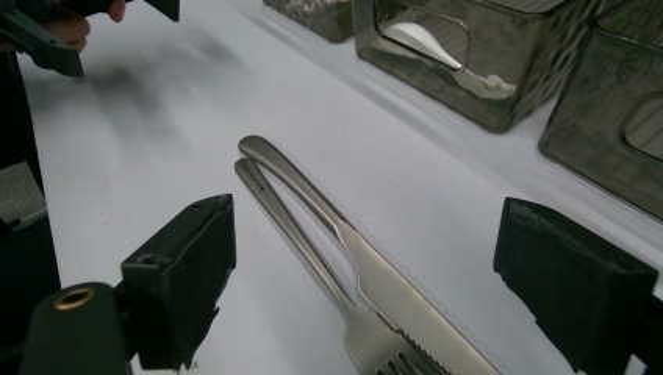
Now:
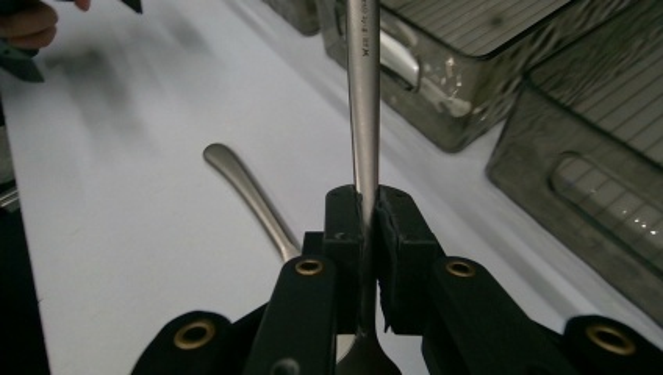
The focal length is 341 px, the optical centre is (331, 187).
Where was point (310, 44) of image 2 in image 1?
[340, 49]
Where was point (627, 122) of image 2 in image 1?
out of view
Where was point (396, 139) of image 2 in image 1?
[439, 124]
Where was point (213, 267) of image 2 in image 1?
[257, 254]
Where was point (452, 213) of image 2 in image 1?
[512, 187]
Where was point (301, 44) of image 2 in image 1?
[331, 50]
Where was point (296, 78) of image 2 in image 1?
[328, 79]
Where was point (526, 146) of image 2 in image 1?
[592, 102]
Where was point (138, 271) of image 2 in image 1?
hidden
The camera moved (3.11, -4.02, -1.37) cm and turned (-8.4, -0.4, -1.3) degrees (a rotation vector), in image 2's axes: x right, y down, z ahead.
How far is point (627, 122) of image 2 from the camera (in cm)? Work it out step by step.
Match in image 1: out of view, so can't triangulate
Depth ≈ 21.5 cm
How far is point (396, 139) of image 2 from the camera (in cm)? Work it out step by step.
Match in image 1: (439, 124)
Lens distortion: small
Corrected for the turn = (439, 124) rotated by (8.4, 0.4, 1.3) degrees = (448, 73)
Disparity in y = 73 - 139 = -66 px
Pixels from centre = 73 - 187 = -114 px
Depth = (focal length * move down - pixels from centre * move ahead) / disparity = (341 * (-4.02) - (-114) * (-1.37)) / (-66) = (-1370.82 - 156.18) / (-66) = -1527 / (-66) = 23.1 cm
